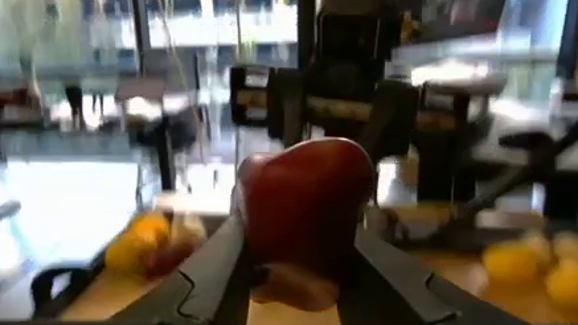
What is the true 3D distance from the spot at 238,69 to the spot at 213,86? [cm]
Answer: Roughly 311.0 centimetres.
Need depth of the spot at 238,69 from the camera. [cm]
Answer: Roughly 33.7 centimetres.
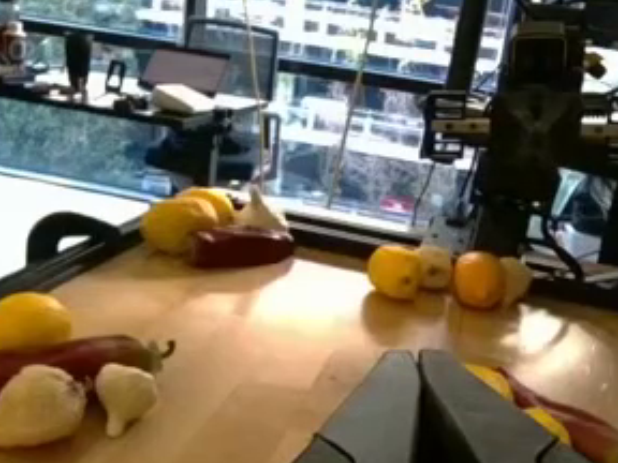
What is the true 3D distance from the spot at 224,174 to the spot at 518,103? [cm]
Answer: Roughly 219.6 centimetres.
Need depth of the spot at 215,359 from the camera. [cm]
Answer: Roughly 50.5 centimetres.
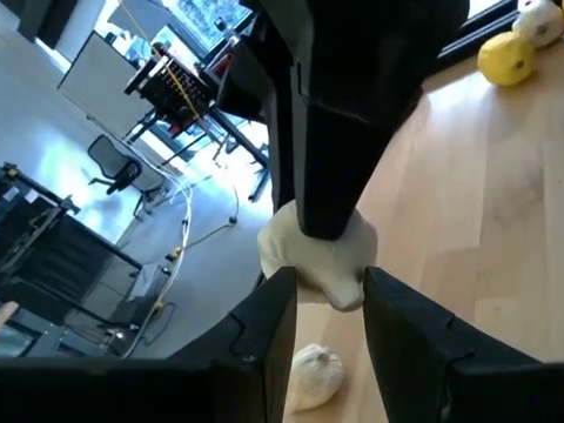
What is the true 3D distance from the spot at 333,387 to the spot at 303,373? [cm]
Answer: Roughly 2.5 centimetres.
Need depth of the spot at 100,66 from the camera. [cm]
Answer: Roughly 390.6 centimetres.
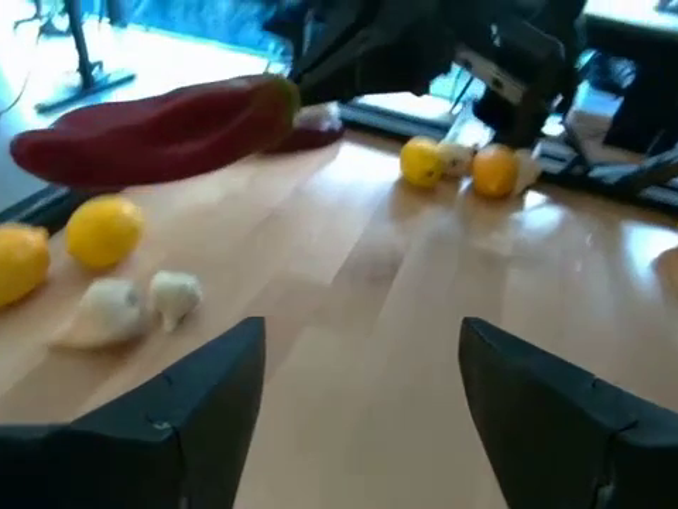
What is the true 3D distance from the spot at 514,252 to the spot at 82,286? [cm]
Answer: Roughly 38.9 centimetres.
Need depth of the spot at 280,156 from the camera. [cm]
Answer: Roughly 55.5 centimetres.
